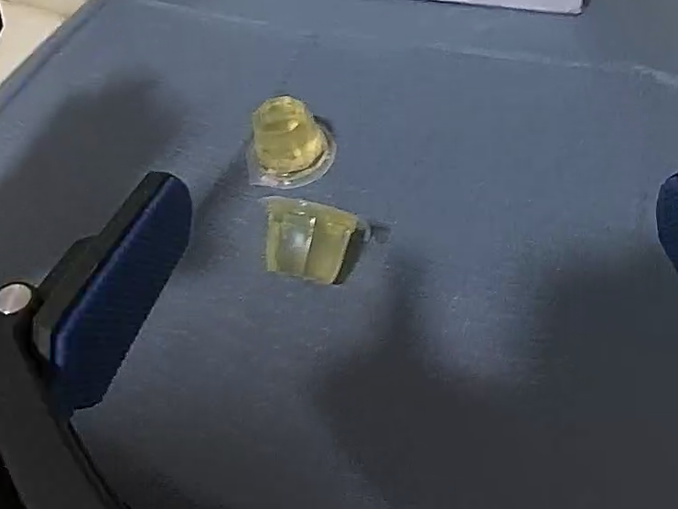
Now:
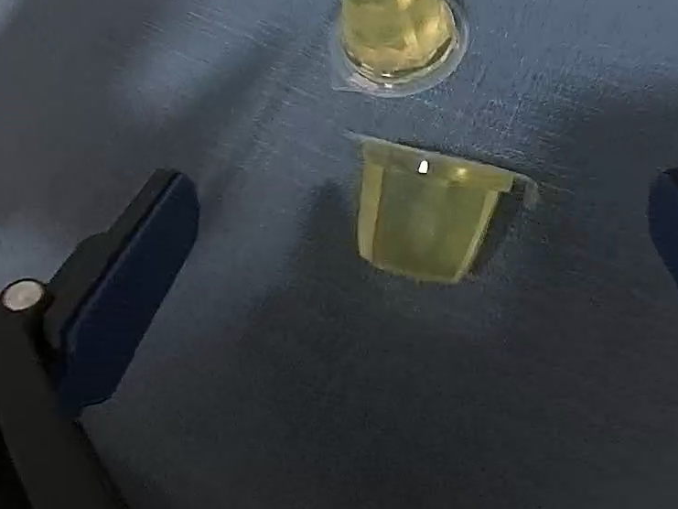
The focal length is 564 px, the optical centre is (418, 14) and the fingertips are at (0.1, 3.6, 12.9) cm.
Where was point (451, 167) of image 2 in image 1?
[322, 212]
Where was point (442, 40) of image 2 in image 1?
[318, 153]
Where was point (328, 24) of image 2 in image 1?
[246, 145]
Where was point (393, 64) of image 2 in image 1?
[288, 168]
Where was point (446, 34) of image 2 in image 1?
[321, 149]
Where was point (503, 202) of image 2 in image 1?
[354, 237]
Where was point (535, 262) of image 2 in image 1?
[376, 275]
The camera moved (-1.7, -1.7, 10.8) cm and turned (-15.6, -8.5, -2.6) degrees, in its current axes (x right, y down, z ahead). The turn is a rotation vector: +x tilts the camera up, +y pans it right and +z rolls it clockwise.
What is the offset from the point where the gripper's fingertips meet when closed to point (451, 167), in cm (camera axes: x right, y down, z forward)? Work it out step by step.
Match in image 1: (322, 212)
Lens distortion: too large to triangulate
Estimated depth ≈ 12.8 cm
Right of the camera = (x - centre x) · depth / focal length = (451 - 418) · 12.8 / 564 = 0.7 cm
Down from the camera = (y - centre y) · depth / focal length = (167 - 14) · 12.8 / 564 = 3.5 cm
From the fingertips = (right, down, depth) - fingertips = (0.7, 3.5, 12.8) - (0.1, 3.6, 12.9) = (0.6, -0.1, -0.1) cm
Between the fingers? yes
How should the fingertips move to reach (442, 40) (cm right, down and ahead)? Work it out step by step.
Match in image 1: (318, 153)
Lens distortion: too large to triangulate
Estimated depth ≈ 17.8 cm
Right of the camera = (x - centre x) · depth / focal length = (442 - 418) · 17.8 / 564 = 0.8 cm
Down from the camera = (y - centre y) · depth / focal length = (40 - 14) · 17.8 / 564 = 0.8 cm
From the fingertips = (right, down, depth) - fingertips = (0.8, 0.8, 17.8) - (0.1, 3.6, 12.9) = (0.7, -2.8, 4.9) cm
Between the fingers? no
